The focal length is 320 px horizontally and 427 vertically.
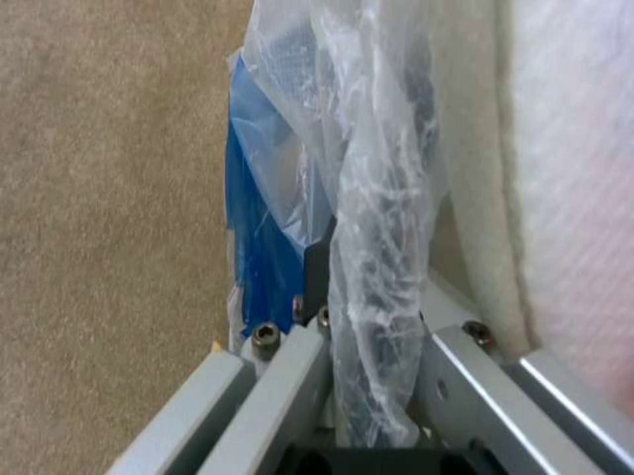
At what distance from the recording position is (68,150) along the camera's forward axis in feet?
1.253

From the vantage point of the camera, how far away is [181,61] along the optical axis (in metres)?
0.456

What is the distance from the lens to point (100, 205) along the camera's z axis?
1.248 feet

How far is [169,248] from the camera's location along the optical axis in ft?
1.299

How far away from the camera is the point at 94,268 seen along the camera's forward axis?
364mm

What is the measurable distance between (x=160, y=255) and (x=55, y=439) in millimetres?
170

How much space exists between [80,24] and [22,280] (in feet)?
0.847

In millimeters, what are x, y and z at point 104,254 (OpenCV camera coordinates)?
(-245, 13, 371)

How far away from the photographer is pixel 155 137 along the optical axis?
1.377 feet

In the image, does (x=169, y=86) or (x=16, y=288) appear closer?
(x=16, y=288)

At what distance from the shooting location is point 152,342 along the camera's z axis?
0.368m

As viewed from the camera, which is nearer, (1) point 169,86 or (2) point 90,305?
(2) point 90,305

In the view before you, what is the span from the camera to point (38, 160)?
0.369 m

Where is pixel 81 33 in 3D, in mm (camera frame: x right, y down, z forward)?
(-307, -202, 417)

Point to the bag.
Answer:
[376, 197]

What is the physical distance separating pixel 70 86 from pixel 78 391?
277 mm

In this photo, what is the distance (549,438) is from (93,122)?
487mm
